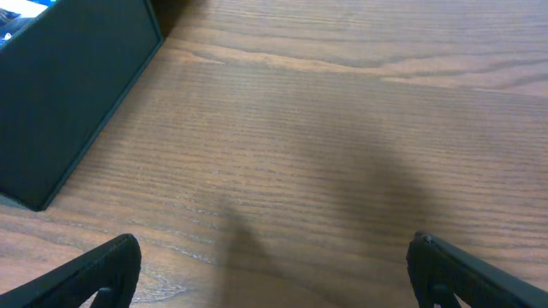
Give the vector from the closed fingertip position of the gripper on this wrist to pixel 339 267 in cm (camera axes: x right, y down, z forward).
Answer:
(3.8, 2.8, 5.7)

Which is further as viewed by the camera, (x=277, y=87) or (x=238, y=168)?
(x=277, y=87)

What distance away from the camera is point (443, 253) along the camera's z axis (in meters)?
0.078

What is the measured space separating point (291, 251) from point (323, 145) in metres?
0.077

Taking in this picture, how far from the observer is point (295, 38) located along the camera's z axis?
266 millimetres

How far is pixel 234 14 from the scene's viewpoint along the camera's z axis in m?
0.289

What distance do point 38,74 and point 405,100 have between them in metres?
0.243

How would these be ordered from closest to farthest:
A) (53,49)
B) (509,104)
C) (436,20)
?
(53,49) < (509,104) < (436,20)

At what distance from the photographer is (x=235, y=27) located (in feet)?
0.907

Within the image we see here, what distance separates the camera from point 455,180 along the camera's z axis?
0.182m

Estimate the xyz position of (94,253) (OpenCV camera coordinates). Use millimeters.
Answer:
(-48, 27, 75)

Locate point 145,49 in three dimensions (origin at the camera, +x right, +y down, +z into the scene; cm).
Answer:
(-10.6, -8.7, 23.2)

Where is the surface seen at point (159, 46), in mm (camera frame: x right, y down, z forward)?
(-103, -98, 254)

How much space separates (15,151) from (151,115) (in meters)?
0.085

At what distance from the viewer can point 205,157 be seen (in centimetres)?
19.1

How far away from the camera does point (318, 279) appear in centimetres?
14.8

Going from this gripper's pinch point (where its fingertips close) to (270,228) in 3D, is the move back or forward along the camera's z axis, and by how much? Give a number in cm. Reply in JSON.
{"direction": "forward", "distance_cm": 6.9}

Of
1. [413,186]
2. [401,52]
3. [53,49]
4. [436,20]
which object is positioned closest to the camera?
[53,49]

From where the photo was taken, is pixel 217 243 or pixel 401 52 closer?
pixel 217 243

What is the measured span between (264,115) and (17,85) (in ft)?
0.467

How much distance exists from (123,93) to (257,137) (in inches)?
4.49

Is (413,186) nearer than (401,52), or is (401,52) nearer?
(413,186)

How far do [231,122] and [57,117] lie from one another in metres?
0.107

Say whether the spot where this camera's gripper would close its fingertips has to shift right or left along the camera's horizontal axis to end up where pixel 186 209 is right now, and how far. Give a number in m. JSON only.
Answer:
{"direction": "left", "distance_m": 0.052}

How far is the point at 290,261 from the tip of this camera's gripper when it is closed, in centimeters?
6.5

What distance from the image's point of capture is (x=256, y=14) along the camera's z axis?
0.950 ft

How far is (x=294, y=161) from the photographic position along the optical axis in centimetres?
19.0
